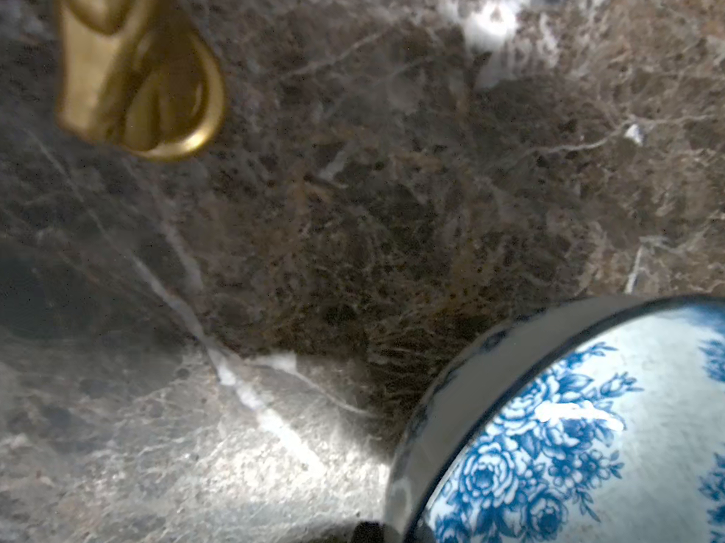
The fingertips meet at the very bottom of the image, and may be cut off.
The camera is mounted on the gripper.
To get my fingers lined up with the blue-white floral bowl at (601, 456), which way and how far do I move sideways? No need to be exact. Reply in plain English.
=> Seen from the wrist camera, the blue-white floral bowl at (601, 456) is offset from the fingertips by 3in right.
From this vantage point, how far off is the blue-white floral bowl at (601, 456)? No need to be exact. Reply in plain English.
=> Looking through the camera, the blue-white floral bowl at (601, 456) is about 6in away.
